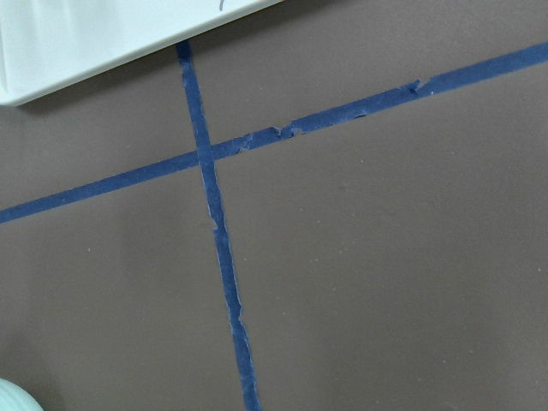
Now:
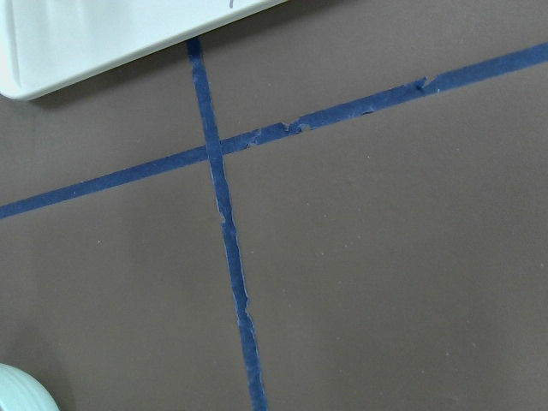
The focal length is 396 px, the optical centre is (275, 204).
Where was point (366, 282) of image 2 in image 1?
[361, 288]
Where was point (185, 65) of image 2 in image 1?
[174, 69]
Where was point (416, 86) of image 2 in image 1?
[409, 89]
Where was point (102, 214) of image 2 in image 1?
[92, 221]
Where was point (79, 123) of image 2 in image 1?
[68, 129]
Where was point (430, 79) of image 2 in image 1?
[423, 81]
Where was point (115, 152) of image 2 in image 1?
[104, 158]
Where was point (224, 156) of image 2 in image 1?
[216, 161]
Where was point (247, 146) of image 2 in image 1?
[238, 151]
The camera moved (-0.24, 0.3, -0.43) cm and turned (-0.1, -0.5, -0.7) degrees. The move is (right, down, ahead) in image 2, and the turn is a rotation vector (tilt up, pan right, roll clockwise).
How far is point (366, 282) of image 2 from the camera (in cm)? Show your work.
In image 1: (361, 288)
Lens distortion: small
Corrected for the turn = (361, 288) rotated by (0.1, 0.5, 0.7) degrees = (364, 289)
Parallax in y = 289 - 282 = 7 px, too small to triangulate
Depth ≈ 22.5 cm
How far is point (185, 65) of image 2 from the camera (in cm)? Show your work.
In image 1: (174, 69)
Lens distortion: small
Corrected for the turn = (174, 69) rotated by (0.1, 0.5, 0.7) degrees = (179, 67)
Parallax in x = 179 - 185 = -6 px, too small to triangulate
Depth ≈ 27.0 cm
